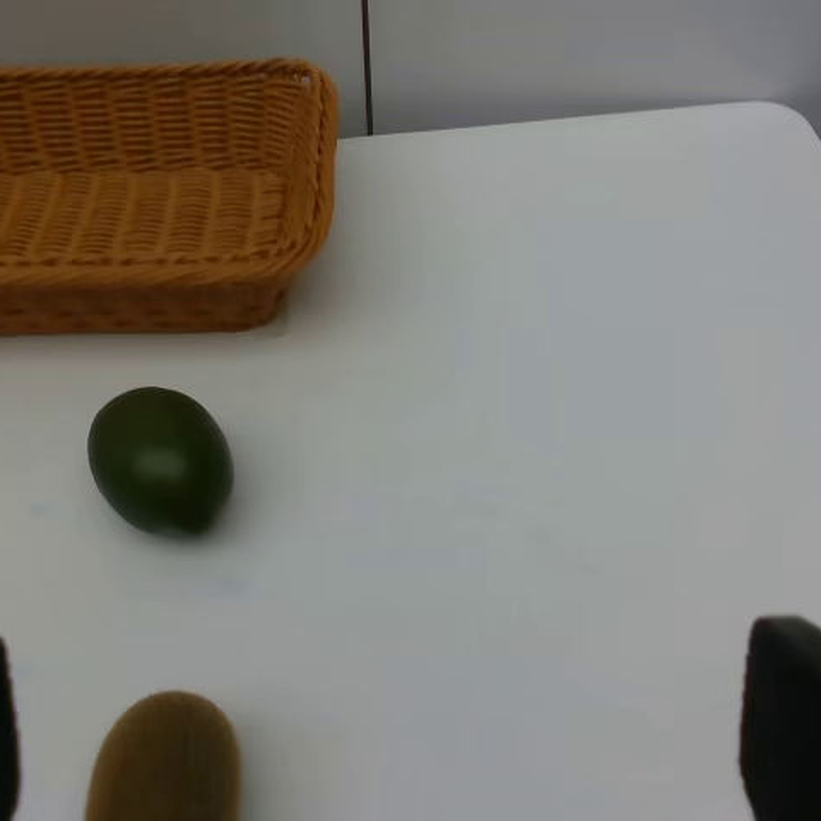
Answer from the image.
**Question:** What advance is still needed to bring the fingertips level with the green fruit? I need it in centimetres. Round it.
**Answer:** About 29 centimetres.

**Question:** How far forward must the end effector still travel before its fingertips come level with the orange-tan basket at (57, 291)? I need it in centimetres. Round it.
**Answer:** Approx. 40 centimetres.

**Question:** Compared with the jaws, is the green fruit on the left or the right?
**Answer:** For the green fruit, it's left.

